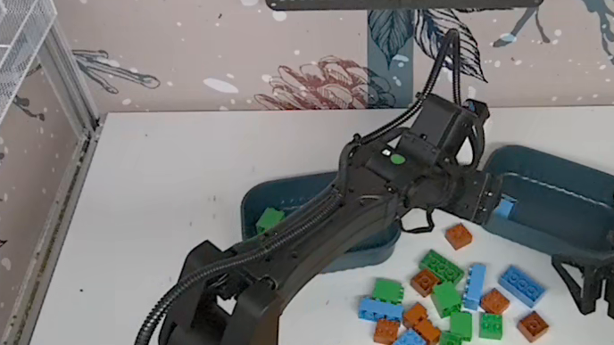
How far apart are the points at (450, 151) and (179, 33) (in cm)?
63.6
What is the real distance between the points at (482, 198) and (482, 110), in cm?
11.4
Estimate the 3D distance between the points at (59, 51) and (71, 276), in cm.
41.3
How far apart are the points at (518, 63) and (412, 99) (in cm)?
21.3
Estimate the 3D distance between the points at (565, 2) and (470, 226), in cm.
41.8
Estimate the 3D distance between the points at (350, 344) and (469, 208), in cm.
28.6
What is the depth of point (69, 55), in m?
1.183
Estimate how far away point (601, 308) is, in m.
0.722
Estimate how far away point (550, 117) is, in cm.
127.2
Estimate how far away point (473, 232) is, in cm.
106.9
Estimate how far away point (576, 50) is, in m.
1.205
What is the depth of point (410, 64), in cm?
123.1
